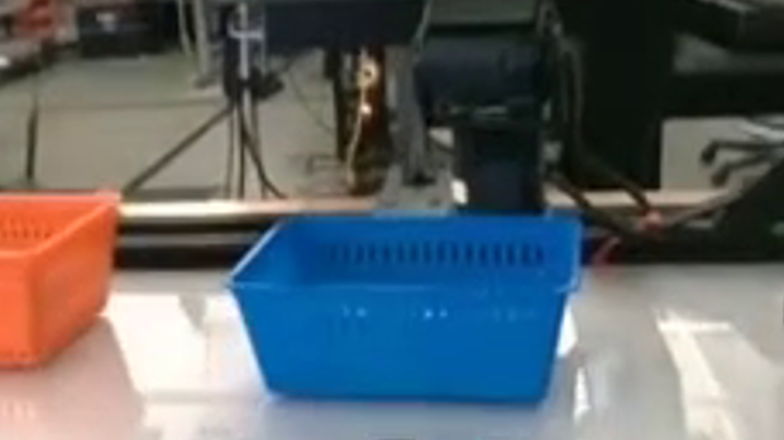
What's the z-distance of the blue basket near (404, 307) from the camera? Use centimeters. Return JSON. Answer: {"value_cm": 54.5}
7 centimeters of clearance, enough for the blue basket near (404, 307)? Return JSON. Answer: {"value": false}
